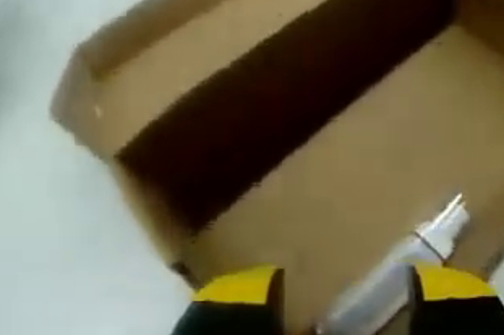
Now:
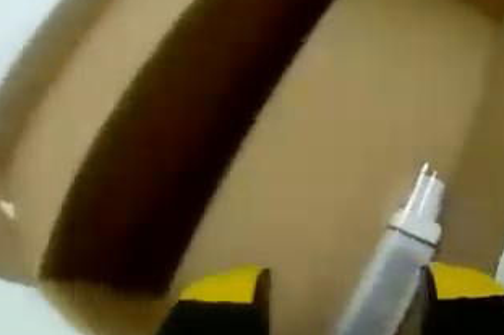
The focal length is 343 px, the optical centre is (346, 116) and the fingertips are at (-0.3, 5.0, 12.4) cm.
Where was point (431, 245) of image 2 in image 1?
[442, 258]
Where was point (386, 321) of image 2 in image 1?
[376, 315]
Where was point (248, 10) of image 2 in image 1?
[352, 32]
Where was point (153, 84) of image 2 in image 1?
[247, 72]
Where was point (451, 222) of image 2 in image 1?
[465, 246]
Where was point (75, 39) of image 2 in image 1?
[191, 13]
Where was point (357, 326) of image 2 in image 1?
[349, 312]
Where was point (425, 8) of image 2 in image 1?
[494, 74]
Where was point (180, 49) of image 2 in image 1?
[282, 50]
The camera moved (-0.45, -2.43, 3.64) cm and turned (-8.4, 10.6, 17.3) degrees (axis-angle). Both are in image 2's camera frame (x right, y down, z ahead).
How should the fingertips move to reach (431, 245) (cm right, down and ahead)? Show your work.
Match in image 1: (442, 258)
Lens distortion: significant, but it mostly cancels in the depth
Without the rotation = (442, 258) rotated by (8.4, -10.6, -17.3) degrees = (402, 176)
Shift in y = 176 − 245 = -69 px
Pixels from centre = 176 − 116 = 60 px
Depth = (focal length × move down − pixels from centre × move ahead) / shift = (343 × (-2.43) − 60 × 3.64) / (-69) = (-833.49 − 218.4) / (-69) = -1051.89 / (-69) = 15.2 cm
Right of the camera ≈ 4.1 cm
Down from the camera ≈ 6.1 cm
Offset = (right, down, depth) − fingertips = (4.1, 6.1, 15.2) − (-0.3, 5.0, 12.4) = (4.4, 1.1, 2.8) cm
Is that point where the fingertips would close? no
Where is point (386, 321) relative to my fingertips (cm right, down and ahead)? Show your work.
Match in image 1: (376, 315)
Lens distortion: too large to triangulate
Depth by eye ≈ 14.2 cm
Right of the camera ≈ 1.9 cm
Down from the camera ≈ 9.8 cm
Offset = (right, down, depth) − fingertips = (1.9, 9.8, 14.2) − (-0.3, 5.0, 12.4) = (2.2, 4.8, 1.8) cm
Is that point where the fingertips would close? no
